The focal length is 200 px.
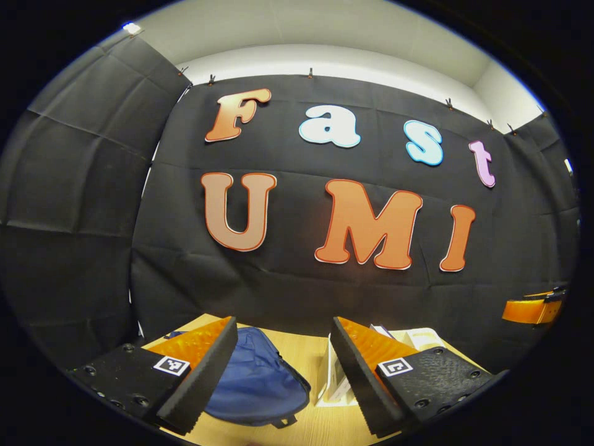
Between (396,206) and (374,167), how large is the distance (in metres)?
0.20

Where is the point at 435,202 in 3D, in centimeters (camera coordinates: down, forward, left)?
(-10.1, 71.3, -61.1)

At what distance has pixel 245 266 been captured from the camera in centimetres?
77.2

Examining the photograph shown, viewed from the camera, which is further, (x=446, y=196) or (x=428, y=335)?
(x=446, y=196)

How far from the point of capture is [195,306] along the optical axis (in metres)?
0.81

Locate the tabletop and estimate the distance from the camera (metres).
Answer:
(309, 350), 0.654 metres

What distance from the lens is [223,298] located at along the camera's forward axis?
80.2 cm

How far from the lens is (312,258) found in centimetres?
74.0

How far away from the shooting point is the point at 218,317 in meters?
0.82

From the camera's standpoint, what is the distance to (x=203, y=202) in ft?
2.59

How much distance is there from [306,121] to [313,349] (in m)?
1.10

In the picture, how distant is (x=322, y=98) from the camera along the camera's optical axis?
0.78m

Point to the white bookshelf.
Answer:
(331, 378)

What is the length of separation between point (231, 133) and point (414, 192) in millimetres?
874

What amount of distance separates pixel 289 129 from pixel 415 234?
734 mm

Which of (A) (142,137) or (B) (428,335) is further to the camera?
(A) (142,137)

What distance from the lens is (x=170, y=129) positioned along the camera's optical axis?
804mm

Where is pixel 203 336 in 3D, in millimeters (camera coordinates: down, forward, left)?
(86, 101, 61)
